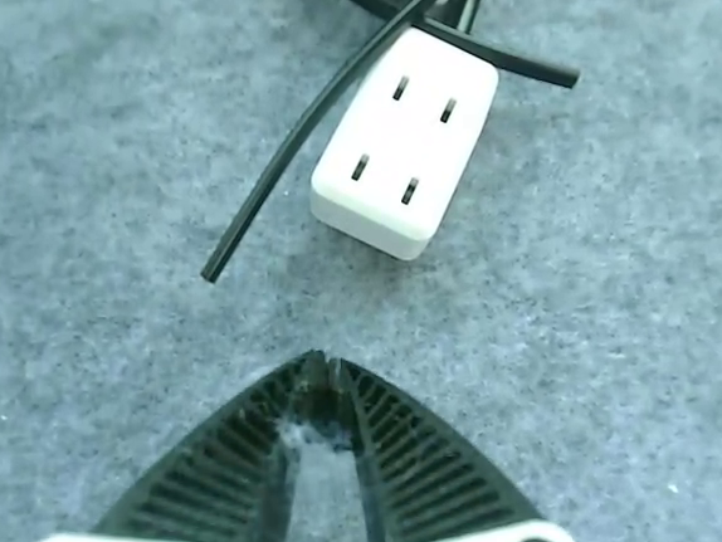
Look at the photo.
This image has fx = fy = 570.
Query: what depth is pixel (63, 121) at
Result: 156 millimeters
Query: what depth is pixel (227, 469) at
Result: 93 millimeters
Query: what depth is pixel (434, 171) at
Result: 128 millimeters
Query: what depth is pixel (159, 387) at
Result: 142 millimeters
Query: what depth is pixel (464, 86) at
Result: 134 millimeters
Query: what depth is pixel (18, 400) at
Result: 142 millimeters
